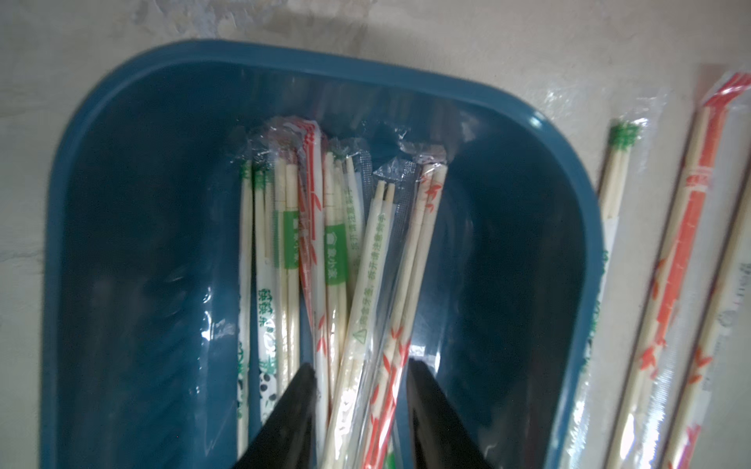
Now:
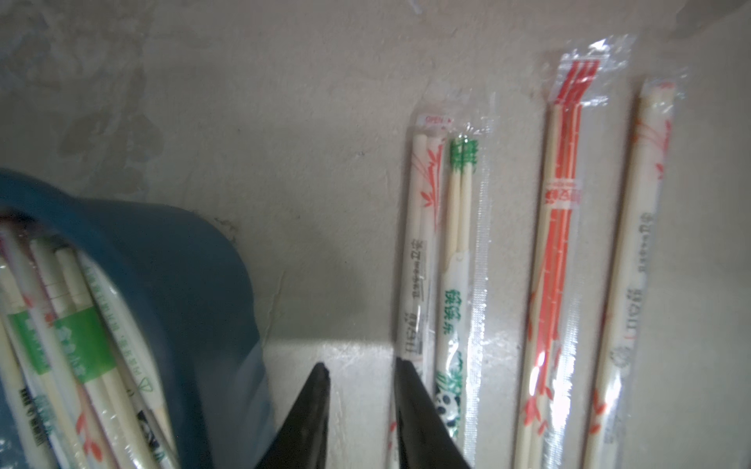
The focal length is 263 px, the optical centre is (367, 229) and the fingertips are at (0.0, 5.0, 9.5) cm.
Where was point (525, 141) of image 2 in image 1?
[672, 134]
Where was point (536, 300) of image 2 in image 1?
[666, 266]
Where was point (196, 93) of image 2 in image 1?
[409, 56]
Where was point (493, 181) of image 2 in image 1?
[642, 164]
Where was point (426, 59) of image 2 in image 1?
[605, 56]
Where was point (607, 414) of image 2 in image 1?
[708, 366]
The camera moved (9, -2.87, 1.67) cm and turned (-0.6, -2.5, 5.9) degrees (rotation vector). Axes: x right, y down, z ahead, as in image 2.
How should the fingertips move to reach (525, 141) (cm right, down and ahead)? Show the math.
Same point in image 1: (672, 134)
Lens distortion: small
With the camera's turn undone = (672, 134) rotated by (0.6, 2.5, -5.9) degrees = (689, 92)
Disparity in x = 689 − 525 = 164 px
Pixels from centre = 689 − 367 = 322 px
Depth = (focal length × move right − pixels from centre × move ahead) ÷ disparity = (263 × 9 − 322 × 1.67) ÷ 164 = (2367 − 537.74) ÷ 164 = 1829.26 ÷ 164 = 11.2 cm
Right of the camera ≈ 6.8 cm
Down from the camera ≈ -3.5 cm
Offset = (right, down, depth) − fingertips = (6.8, -3.5, 11.2) − (0.0, 5.0, 9.5) = (6.8, -8.5, 1.7) cm
Would the fingertips close on that exact spot? no
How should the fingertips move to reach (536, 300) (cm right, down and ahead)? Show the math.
Same point in image 1: (666, 266)
Lens distortion: small
With the camera's turn undone = (666, 266) rotated by (0.6, 2.5, -5.9) degrees = (696, 232)
Disparity in x = 696 − 536 = 160 px
Pixels from centre = 696 − 367 = 329 px
Depth = (focal length × move right − pixels from centre × move ahead) ÷ disparity = (263 × 9 − 329 × 1.67) ÷ 160 = (2367 − 549.43) ÷ 160 = 1817.57 ÷ 160 = 11.4 cm
Right of the camera ≈ 7.4 cm
Down from the camera ≈ 2.9 cm
Offset = (right, down, depth) − fingertips = (7.4, 2.9, 11.4) − (0.0, 5.0, 9.5) = (7.4, -2.1, 1.9) cm
Would the fingertips close on that exact spot? no
